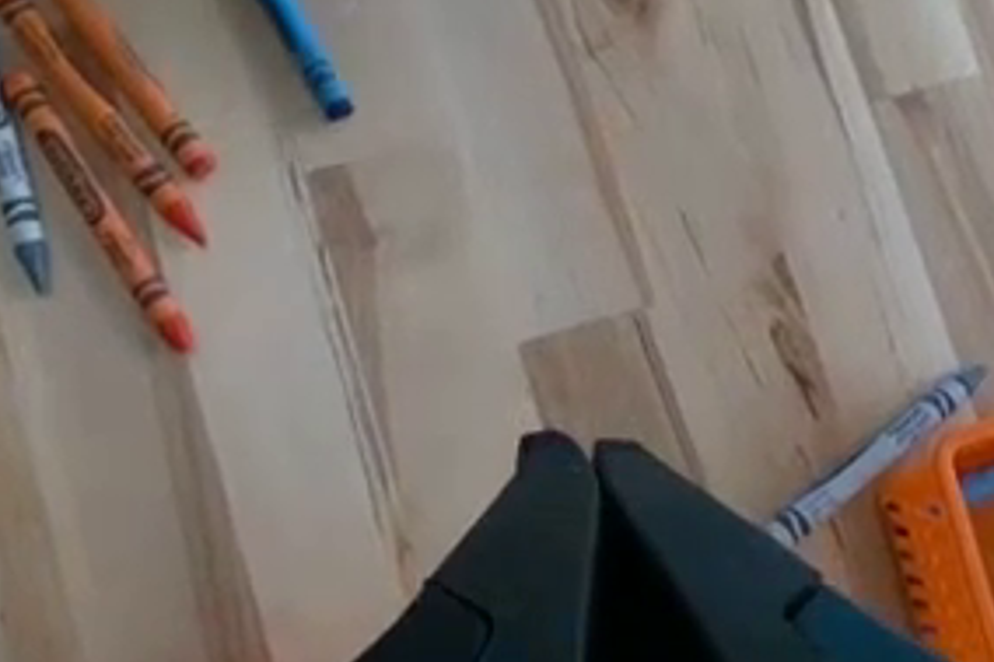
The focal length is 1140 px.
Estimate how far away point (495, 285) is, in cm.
32.6
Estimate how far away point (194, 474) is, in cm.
30.1
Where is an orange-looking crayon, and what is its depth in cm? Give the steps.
Position in the image: (33, 110)
Opposite edges: (8, 72), (189, 350)
Span in the image = sqrt((189 - 8)**2 + (350 - 72)**2) = 332 px
True span ~ 8.9 cm
Distance from the camera = focal length * true span / span in the image = 1140 * 8.9 / 332 = 30.6 cm
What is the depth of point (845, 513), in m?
0.334
